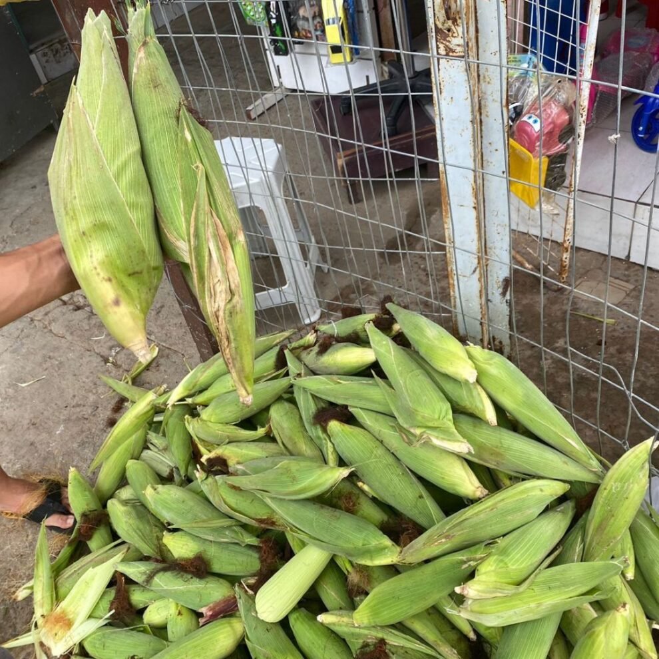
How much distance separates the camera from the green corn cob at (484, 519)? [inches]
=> Roughly 49.1 inches
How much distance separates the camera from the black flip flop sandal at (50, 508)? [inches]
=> Roughly 69.3 inches
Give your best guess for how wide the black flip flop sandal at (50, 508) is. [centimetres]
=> Roughly 9.2 centimetres
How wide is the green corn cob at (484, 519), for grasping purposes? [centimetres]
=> Roughly 5.5 centimetres
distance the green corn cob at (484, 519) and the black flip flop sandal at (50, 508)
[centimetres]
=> Roughly 91.9 centimetres
